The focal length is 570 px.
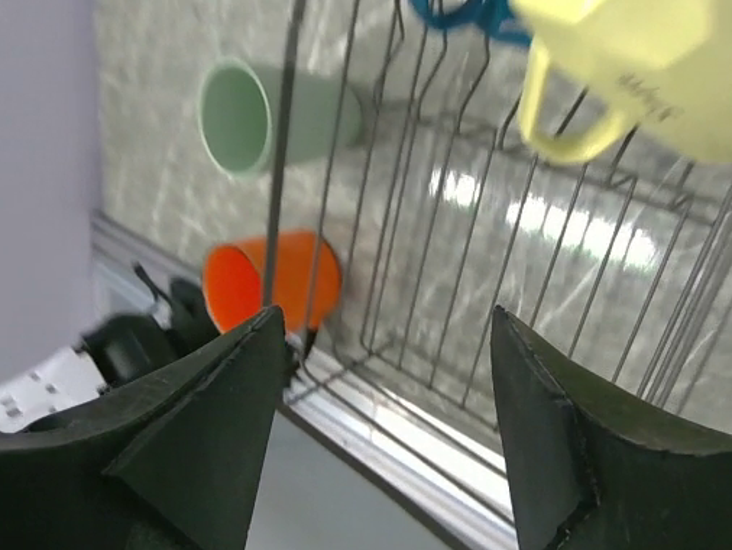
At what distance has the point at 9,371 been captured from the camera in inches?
30.61

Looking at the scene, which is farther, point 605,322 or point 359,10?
point 359,10

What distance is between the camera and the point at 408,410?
48.9 centimetres

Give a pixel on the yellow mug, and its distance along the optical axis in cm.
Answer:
[698, 23], 14.8 cm

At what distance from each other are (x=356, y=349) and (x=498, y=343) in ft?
1.284

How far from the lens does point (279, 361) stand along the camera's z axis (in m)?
0.144

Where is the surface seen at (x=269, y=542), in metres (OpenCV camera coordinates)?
(-0.112, 0.313, 0.684)

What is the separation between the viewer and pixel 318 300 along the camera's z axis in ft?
1.603

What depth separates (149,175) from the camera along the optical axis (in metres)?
0.670

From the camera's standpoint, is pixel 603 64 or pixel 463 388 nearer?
pixel 603 64

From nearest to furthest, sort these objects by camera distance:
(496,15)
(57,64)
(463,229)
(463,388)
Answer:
(496,15) → (463,229) → (463,388) → (57,64)

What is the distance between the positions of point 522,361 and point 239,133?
1.196 ft

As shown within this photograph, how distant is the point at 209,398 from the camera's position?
0.317ft

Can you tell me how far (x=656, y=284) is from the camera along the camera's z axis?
1.085ft

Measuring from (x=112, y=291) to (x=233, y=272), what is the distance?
1.271ft

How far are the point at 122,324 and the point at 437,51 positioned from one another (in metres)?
0.371

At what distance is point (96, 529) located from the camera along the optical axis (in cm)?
6.5

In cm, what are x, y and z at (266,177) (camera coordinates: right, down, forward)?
(-9.2, -9.2, 53.7)
